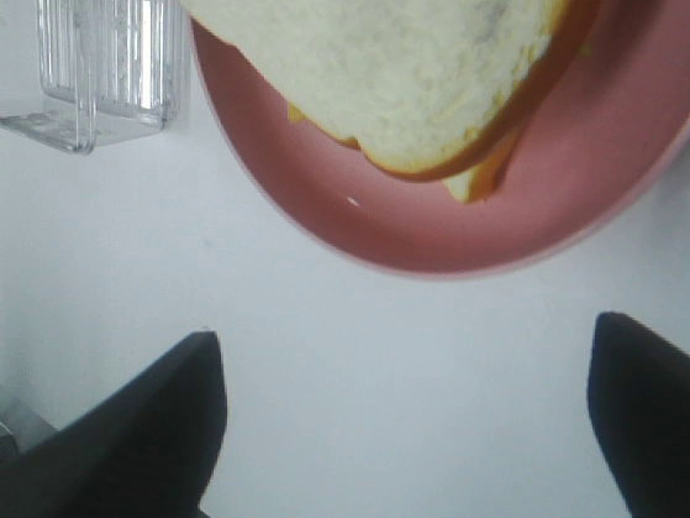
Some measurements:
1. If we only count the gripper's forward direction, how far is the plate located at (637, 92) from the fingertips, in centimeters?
About 8.3 centimeters
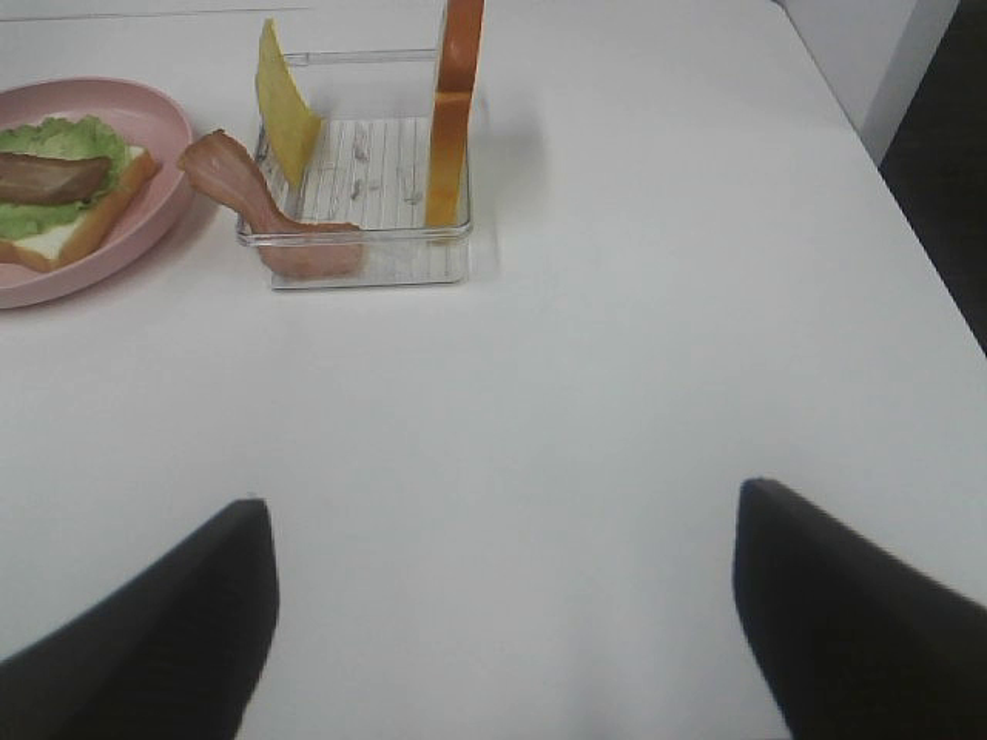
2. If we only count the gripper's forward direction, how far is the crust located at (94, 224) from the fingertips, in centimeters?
About 37.5 centimeters
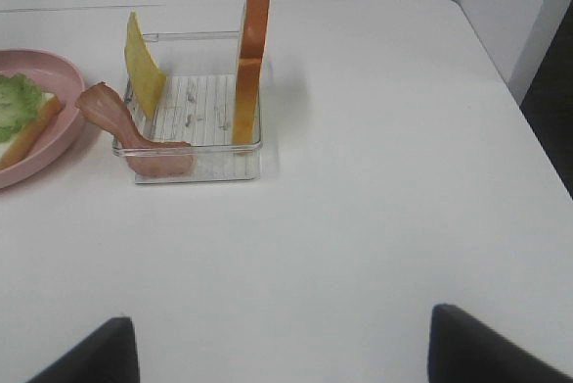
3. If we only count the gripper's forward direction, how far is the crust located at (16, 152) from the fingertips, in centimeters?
About 36.5 centimeters
